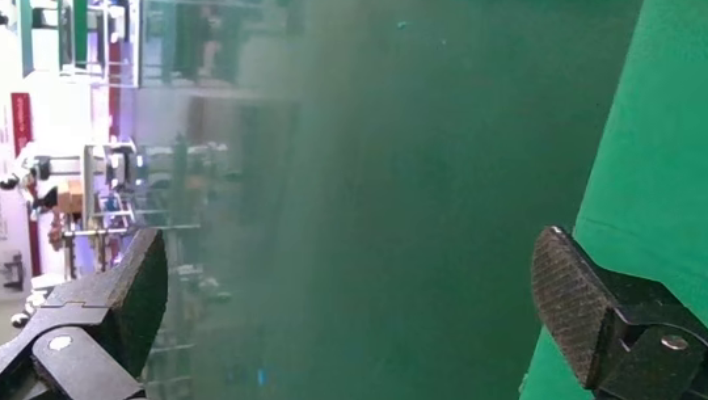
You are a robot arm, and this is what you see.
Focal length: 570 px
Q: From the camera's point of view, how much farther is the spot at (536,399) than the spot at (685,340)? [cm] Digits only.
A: 28.7
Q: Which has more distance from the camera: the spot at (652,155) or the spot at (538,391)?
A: spot at (538,391)
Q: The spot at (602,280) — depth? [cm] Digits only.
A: 12.9
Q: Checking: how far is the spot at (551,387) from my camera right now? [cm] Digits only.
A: 38.2
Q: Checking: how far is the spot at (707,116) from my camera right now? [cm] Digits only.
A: 28.7
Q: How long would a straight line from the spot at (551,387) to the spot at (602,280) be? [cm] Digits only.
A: 28.5
